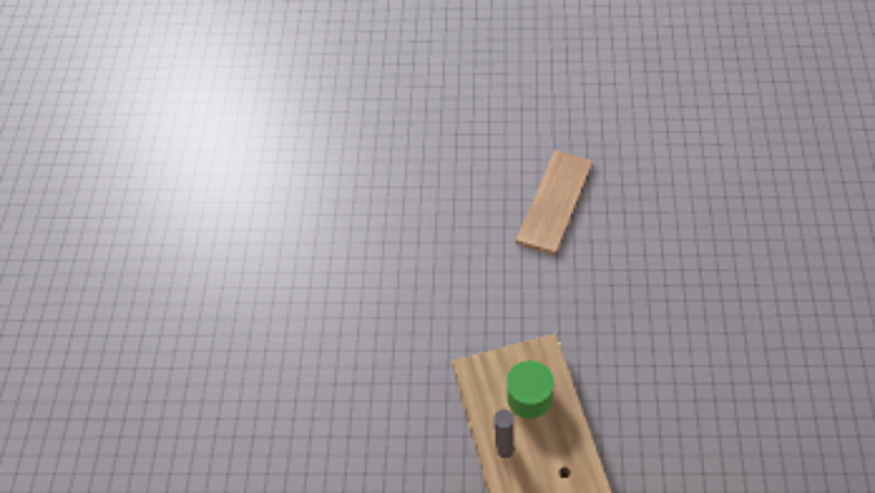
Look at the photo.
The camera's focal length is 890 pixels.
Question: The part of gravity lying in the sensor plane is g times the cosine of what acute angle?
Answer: 56°

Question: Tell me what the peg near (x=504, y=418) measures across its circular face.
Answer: 9 mm

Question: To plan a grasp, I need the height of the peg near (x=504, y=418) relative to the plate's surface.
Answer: 37 mm

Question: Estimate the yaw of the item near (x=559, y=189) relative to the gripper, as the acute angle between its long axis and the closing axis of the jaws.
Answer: 67°

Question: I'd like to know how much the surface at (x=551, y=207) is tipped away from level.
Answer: 0°

